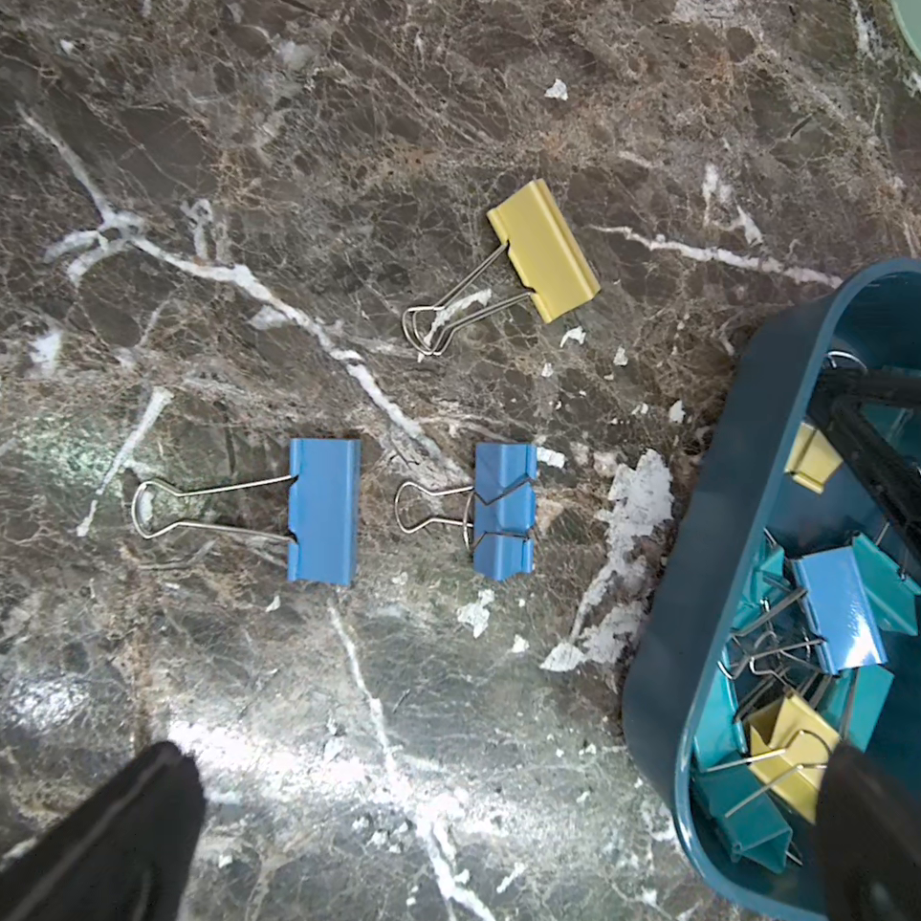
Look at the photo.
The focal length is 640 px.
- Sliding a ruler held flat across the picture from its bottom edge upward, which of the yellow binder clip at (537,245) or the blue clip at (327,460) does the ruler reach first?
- The blue clip
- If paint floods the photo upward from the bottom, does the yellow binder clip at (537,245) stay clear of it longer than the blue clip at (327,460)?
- Yes
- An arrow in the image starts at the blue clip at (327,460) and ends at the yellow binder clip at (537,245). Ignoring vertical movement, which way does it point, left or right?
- Right
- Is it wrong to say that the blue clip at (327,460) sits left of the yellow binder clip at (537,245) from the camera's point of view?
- No
